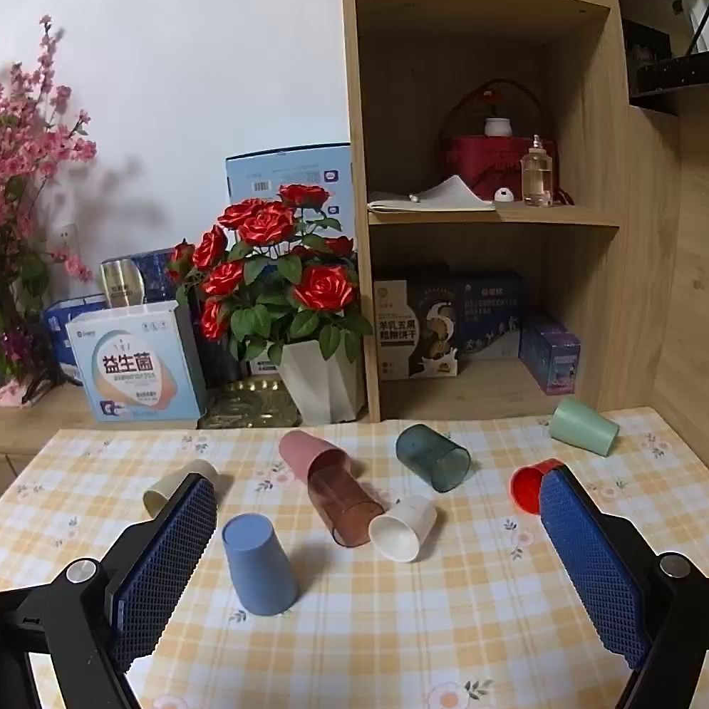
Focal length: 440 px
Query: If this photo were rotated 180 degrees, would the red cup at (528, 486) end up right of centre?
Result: no
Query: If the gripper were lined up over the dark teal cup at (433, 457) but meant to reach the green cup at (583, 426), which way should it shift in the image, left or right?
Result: right
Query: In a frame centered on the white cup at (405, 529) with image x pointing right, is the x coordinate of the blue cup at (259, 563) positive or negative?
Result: negative
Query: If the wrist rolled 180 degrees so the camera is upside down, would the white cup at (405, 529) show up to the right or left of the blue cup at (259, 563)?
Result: left
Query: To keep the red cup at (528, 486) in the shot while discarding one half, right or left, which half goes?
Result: left
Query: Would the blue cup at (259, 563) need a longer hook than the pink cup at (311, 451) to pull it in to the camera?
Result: no
